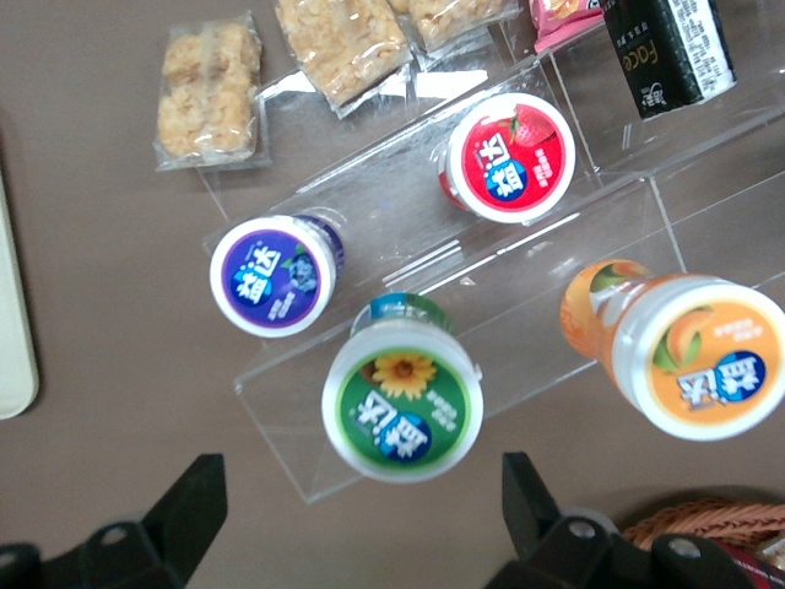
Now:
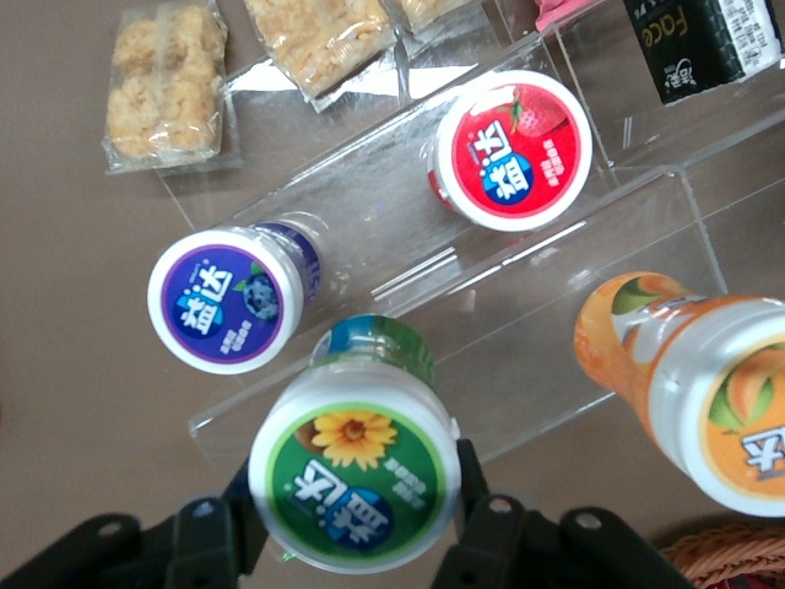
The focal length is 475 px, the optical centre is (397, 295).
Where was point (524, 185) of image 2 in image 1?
[519, 186]
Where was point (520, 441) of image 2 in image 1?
[514, 402]
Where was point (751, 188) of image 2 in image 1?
[726, 193]
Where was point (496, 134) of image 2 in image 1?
[497, 144]
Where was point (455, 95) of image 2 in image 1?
[463, 107]
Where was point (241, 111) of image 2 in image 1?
[272, 116]
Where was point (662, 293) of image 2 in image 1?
[630, 275]
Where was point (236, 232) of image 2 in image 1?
[283, 219]
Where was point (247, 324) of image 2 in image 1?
[291, 295]
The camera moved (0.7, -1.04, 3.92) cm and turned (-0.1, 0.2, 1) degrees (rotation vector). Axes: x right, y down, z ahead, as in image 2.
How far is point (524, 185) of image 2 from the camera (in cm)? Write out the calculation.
In image 1: (519, 186)
Lens distortion: small
With the camera's turn undone = (519, 186) rotated by (0.1, -0.2, -1) degrees = (515, 183)
Disparity in x = 515 - 524 = -9 px, too small to triangulate
Depth by eye ≈ 16.6 cm
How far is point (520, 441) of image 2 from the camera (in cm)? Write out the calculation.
In image 1: (514, 402)
Lens distortion: small
With the camera's turn undone = (514, 402) rotated by (0.1, -0.2, -1) degrees = (514, 399)
Disparity in y = 399 - 441 = -42 px
Pixels from centre = 399 - 295 = 104 px
Depth = (focal length · move down - pixels from centre · move ahead) / disparity = (475 · (-1.04) - 104 · 3.92) / (-42) = (-494 - 407.68) / (-42) = -901.68 / (-42) = 21.5 cm
